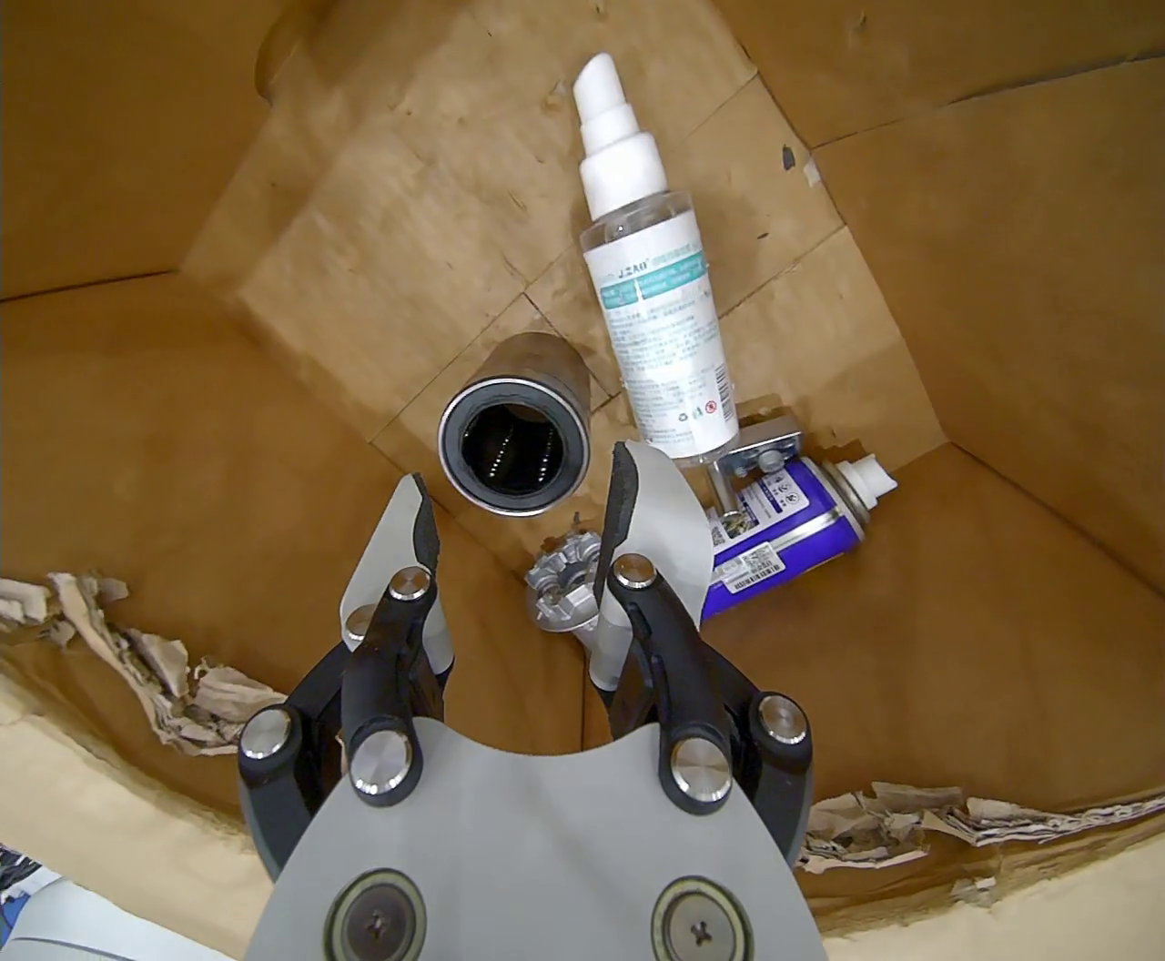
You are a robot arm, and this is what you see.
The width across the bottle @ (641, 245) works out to 3.9 cm.
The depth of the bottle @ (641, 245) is 13.9 cm.
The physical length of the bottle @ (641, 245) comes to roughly 14.1 cm.
